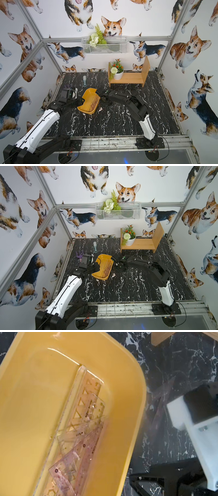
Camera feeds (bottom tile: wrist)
Tell me the distance from the viewpoint to the rulers at [72, 448]. Roughly 25.2 centimeters from the viewpoint.
Based on this photo, what's the distance between the spot at [58, 346] and the spot at [158, 426]? ~20.5 centimeters
the camera and the spot at [194, 485] more than 10 centimeters apart? Reply YES or NO. YES.
For the spot at [58, 346] and the spot at [158, 426], whose distance to the camera is larger? Probably the spot at [158, 426].
Could you estimate how far the spot at [118, 334] is from the camera? The camera is 34.2 centimeters from the spot at [118, 334].
Which lies at the greater depth: the spot at [211, 375] or the spot at [16, 453]? The spot at [211, 375] is the farther one.
From the camera, how far is the spot at [134, 370]? About 26.2 centimeters.
